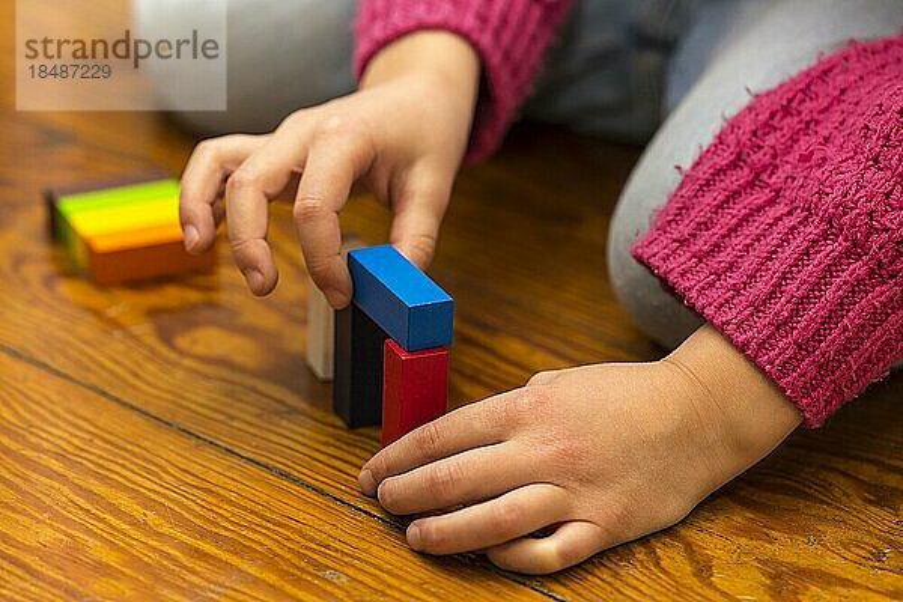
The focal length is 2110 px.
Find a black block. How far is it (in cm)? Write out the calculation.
Position in the image: (358, 367)
Endpoints: (354, 303), (360, 425)
Size in pixels = √((360 − 354)² + (425 − 303)²) = 122 px
True size ≈ 4.1 cm
Distance from the camera = focal length × true size ÷ size in pixels = 2110 × 4.1 ÷ 122 = 70.9 cm
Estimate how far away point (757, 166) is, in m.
0.685
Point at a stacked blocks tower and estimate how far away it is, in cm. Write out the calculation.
Position in the image: (392, 345)
Endpoints: (389, 443), (392, 247)
Size in pixels = √((392 − 389)² + (443 − 247)²) = 196 px
True size ≈ 6.1 cm
Distance from the camera = focal length × true size ÷ size in pixels = 2110 × 6.1 ÷ 196 = 65.7 cm
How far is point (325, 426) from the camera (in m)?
0.714
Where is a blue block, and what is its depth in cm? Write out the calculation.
Position in the image: (401, 298)
Endpoints: (351, 252), (450, 343)
Size in pixels = √((450 − 351)² + (343 − 252)²) = 134 px
True size ≈ 4.2 cm
Distance from the camera = focal length × true size ÷ size in pixels = 2110 × 4.2 ÷ 134 = 66.1 cm
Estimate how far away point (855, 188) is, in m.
0.652
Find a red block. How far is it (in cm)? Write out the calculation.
Position in the image: (413, 389)
Endpoints: (387, 444), (423, 349)
Size in pixels = √((423 − 387)² + (444 − 349)²) = 102 px
True size ≈ 3.2 cm
Distance from the camera = focal length × true size ÷ size in pixels = 2110 × 3.2 ÷ 102 = 66.2 cm
